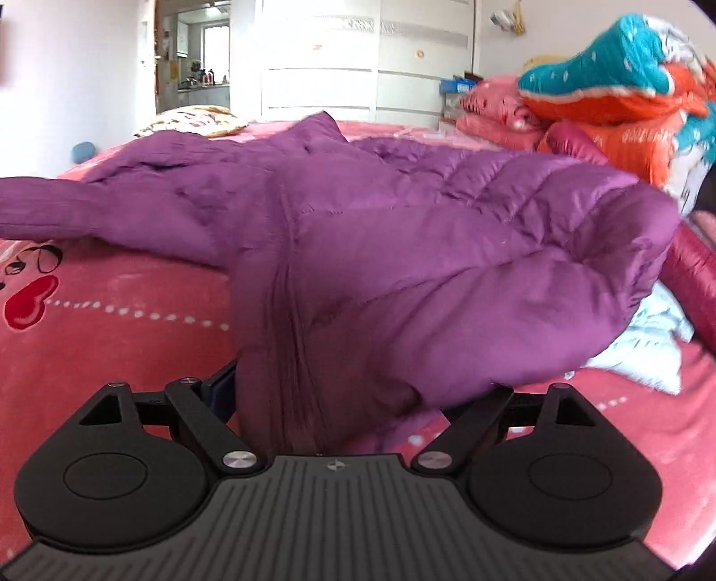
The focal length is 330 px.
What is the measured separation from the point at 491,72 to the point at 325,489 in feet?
8.318

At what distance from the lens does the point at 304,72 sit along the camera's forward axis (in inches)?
76.90

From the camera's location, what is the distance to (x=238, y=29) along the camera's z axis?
1902 millimetres

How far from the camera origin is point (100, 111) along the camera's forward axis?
152.9cm

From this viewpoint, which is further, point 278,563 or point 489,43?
point 489,43

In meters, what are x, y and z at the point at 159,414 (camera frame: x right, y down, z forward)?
(-0.056, 0.033, 0.079)

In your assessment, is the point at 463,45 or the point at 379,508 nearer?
the point at 379,508

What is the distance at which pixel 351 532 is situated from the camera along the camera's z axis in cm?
4.2

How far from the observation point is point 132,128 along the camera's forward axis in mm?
1990

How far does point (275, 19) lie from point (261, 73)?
440mm

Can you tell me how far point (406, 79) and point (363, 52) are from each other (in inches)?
14.76

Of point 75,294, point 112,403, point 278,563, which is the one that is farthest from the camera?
point 75,294

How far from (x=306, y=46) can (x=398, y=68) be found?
2.251 ft

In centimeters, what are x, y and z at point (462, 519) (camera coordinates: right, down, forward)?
(1.8, 3.6, 4.3)

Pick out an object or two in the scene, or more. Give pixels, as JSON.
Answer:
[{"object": "pink bedspread", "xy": [112, 340]}, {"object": "purple puffer jacket", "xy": [403, 250]}]

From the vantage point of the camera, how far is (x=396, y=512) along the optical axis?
4.6cm

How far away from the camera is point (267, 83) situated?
1.986 metres

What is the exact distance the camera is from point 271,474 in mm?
55
